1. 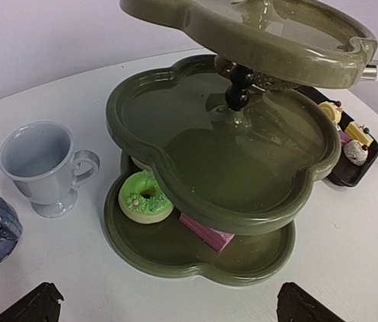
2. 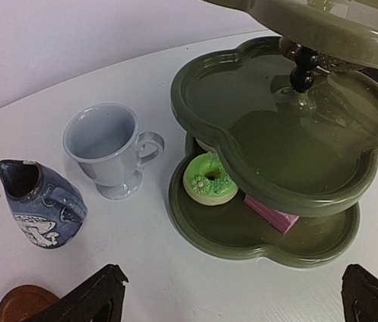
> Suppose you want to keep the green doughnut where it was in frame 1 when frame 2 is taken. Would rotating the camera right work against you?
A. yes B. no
B.
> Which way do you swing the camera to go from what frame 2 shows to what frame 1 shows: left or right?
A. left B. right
B.
